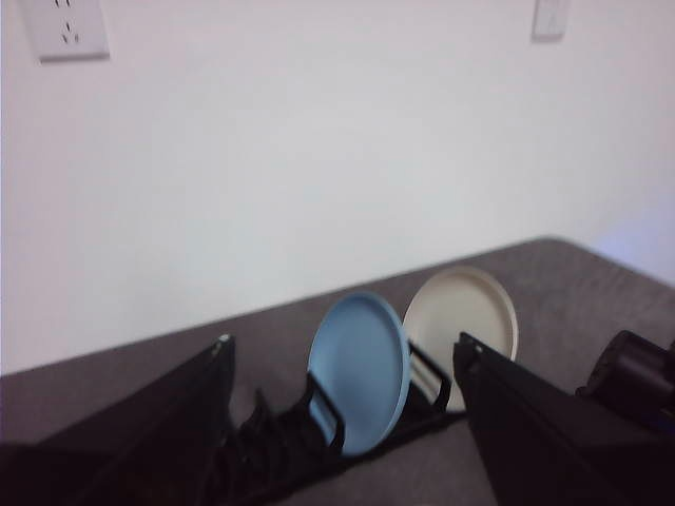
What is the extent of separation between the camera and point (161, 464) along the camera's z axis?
0.090m

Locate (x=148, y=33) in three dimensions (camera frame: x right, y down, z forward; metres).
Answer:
(-0.276, -0.309, 0.675)

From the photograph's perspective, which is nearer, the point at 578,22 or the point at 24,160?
the point at 24,160

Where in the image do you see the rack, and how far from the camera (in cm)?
(285,442), 62.3 cm

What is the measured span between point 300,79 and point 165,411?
2.501 ft

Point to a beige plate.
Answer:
[465,322]

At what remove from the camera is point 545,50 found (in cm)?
94.8

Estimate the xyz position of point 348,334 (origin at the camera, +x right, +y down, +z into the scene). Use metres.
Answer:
(0.004, 0.112, 0.659)

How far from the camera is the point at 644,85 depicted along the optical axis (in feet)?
3.573

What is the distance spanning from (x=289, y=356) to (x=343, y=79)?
0.476 m

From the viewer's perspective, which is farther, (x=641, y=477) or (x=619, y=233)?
(x=619, y=233)

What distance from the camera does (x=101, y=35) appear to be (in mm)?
652

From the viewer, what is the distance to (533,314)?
87.3 centimetres

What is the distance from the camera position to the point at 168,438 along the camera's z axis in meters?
0.092

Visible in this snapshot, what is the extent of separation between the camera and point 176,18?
2.236 feet

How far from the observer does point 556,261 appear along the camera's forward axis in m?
1.049

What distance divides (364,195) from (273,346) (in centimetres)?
32.9

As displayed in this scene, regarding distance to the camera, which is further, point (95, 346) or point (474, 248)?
point (474, 248)

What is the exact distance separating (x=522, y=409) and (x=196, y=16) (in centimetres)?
74.5
